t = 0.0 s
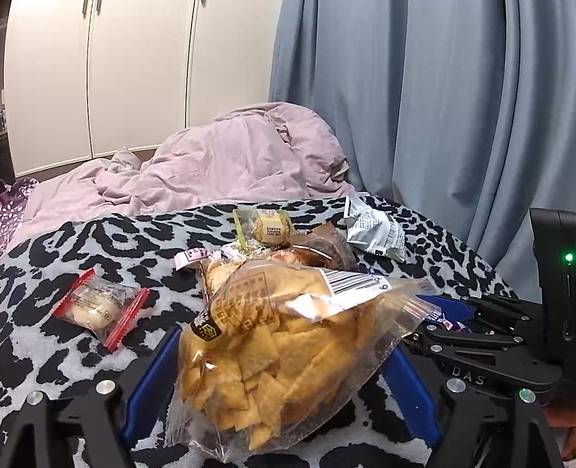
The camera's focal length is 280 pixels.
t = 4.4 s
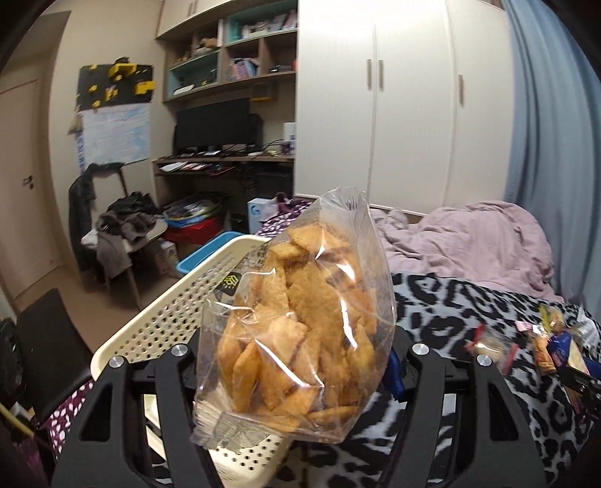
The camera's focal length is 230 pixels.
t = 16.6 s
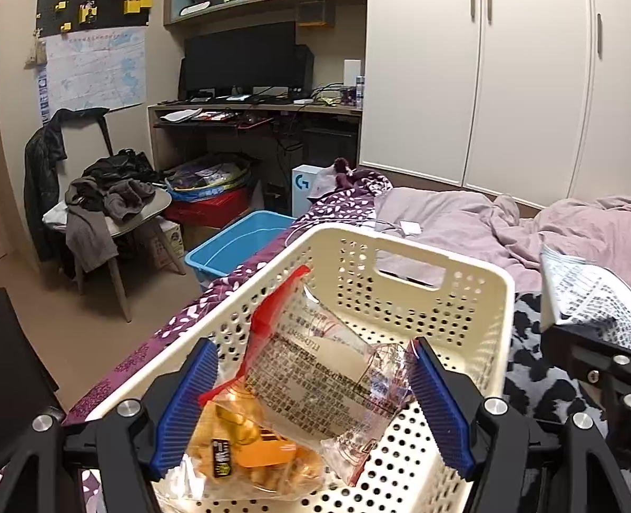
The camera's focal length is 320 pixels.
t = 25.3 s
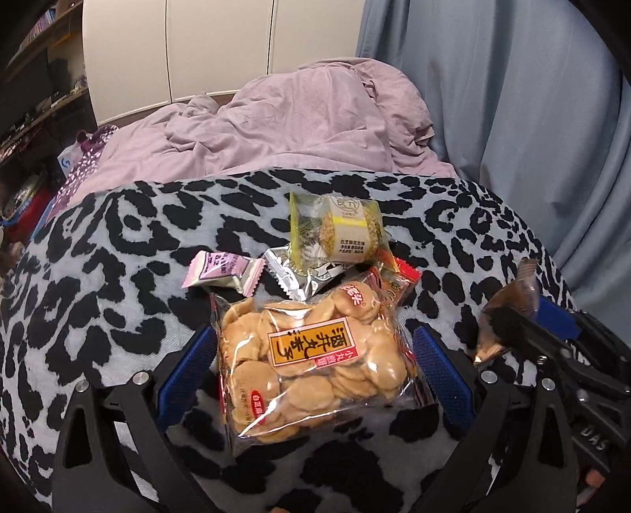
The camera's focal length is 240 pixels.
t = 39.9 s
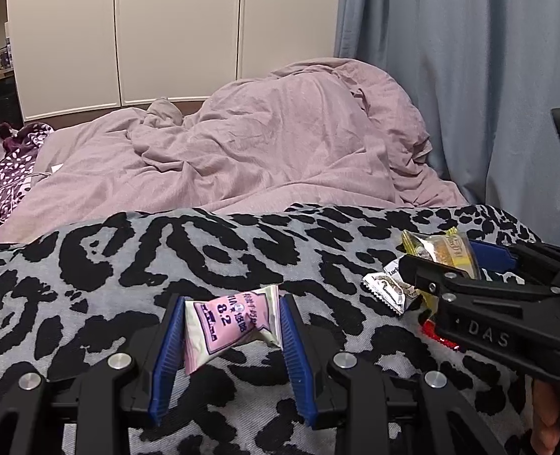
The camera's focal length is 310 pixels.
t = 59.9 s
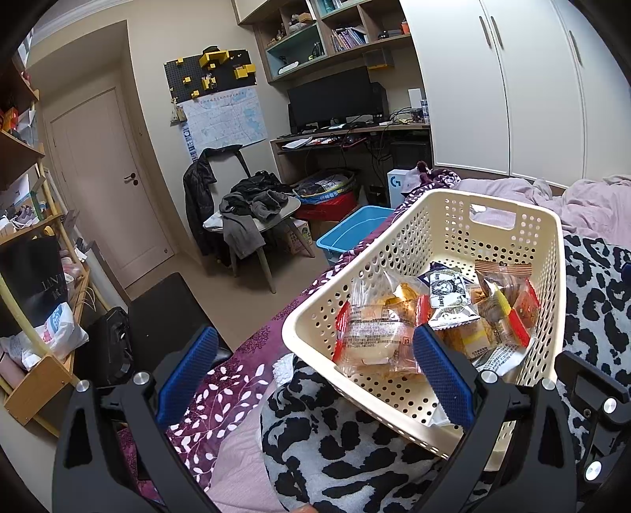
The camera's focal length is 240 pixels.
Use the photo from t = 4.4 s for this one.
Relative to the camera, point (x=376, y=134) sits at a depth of 108cm.
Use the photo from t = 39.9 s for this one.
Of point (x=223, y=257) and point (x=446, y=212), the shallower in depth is point (x=223, y=257).
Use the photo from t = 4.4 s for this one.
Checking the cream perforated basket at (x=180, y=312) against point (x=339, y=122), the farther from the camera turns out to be point (x=339, y=122).
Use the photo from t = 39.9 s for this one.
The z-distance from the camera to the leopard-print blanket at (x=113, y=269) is 20cm.
